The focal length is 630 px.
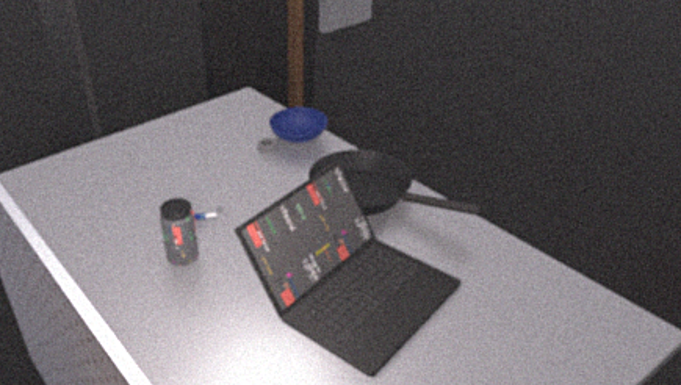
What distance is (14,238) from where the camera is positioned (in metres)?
1.171

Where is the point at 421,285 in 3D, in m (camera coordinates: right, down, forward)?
(0.154, 0.179, 1.242)

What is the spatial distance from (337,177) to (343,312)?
0.935 ft

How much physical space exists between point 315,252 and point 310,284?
0.062 meters

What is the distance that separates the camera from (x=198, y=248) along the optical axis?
1288 mm

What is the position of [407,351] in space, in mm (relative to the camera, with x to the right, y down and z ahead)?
(115, 277, 1119)

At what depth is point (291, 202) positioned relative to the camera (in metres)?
1.213

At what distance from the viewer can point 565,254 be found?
7.838 feet

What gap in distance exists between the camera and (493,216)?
256.3 cm

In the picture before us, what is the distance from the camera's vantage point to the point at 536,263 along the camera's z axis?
132.8cm

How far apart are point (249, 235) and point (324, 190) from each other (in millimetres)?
212

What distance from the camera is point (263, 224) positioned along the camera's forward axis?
1.159 metres

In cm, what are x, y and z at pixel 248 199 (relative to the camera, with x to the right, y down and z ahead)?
(-21.8, 1.7, 147.8)

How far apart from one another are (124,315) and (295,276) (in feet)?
1.086

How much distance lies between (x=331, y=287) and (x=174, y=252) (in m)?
0.322

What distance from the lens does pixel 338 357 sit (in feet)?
3.592

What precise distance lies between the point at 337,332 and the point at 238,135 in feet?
2.534

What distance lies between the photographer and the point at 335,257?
126.8 centimetres
